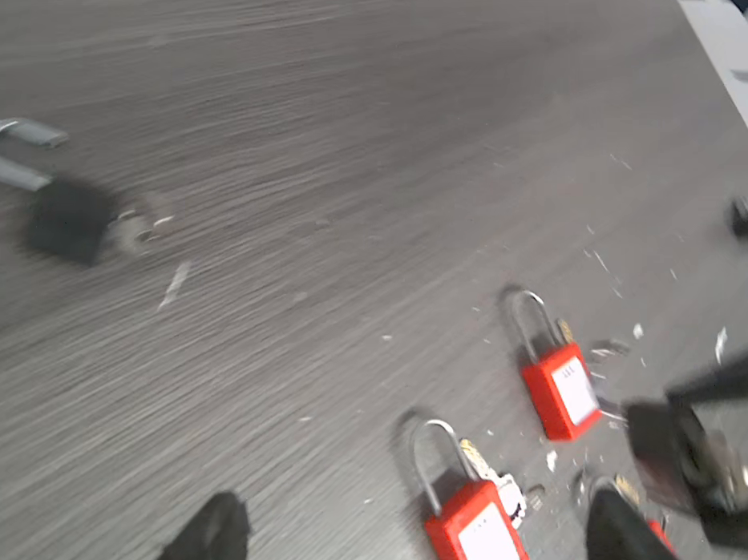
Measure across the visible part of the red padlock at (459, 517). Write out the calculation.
Physical size ≈ 4.1 cm
Edge pixels: (427, 532), (500, 499)
Size in the image = √((500 − 427)² + (532 − 499)²) = 80 px
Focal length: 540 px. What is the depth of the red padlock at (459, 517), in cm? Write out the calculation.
Distance from the camera = focal length × physical size / size in the image = 540 × 4.1 / 80 = 27.7 cm
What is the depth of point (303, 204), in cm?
30.3
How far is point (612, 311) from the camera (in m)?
0.414
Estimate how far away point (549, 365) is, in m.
0.333
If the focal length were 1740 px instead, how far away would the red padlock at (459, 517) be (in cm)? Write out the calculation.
Distance from the camera = focal length × physical size / size in the image = 1740 × 4.1 / 80 = 89.2 cm
